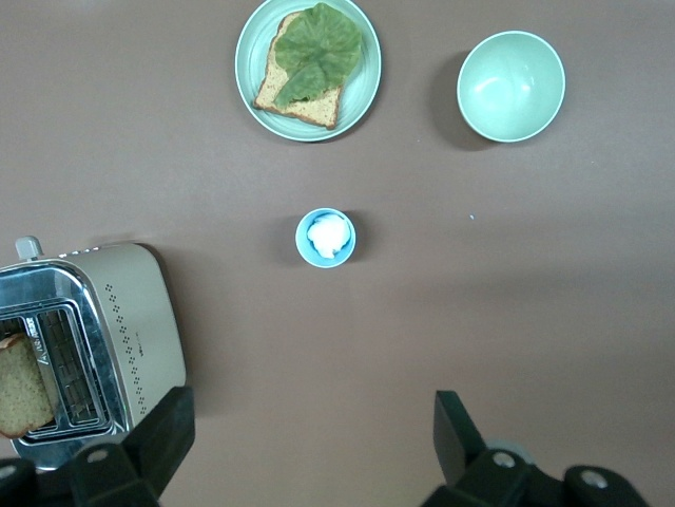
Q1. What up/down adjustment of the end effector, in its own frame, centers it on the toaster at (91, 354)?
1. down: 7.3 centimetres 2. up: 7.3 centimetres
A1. 1

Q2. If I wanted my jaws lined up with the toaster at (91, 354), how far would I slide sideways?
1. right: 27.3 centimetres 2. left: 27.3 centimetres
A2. 2

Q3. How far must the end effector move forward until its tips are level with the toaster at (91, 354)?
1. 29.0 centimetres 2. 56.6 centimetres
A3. 1

